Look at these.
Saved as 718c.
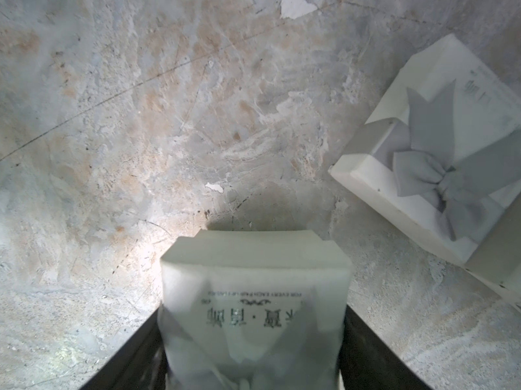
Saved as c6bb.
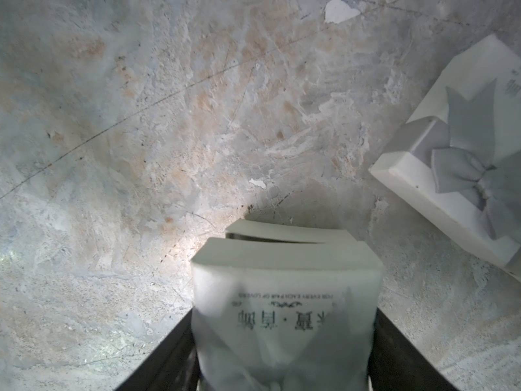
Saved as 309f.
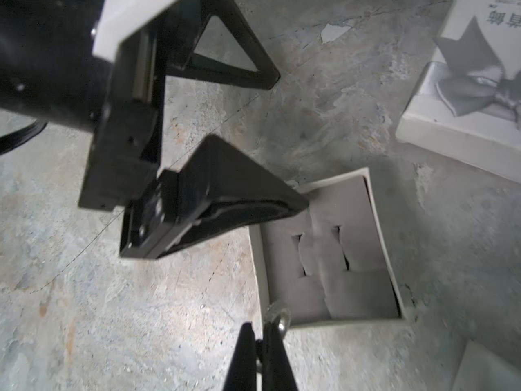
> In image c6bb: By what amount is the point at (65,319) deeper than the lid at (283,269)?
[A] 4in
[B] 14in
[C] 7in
A
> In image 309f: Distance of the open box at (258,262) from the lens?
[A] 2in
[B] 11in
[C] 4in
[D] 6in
D
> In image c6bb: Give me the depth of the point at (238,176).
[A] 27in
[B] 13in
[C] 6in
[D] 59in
C
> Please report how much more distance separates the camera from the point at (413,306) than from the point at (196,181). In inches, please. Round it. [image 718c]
1in.
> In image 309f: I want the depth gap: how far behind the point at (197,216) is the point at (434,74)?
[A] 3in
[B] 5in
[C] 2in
C
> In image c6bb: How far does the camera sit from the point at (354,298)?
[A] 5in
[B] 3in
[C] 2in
B
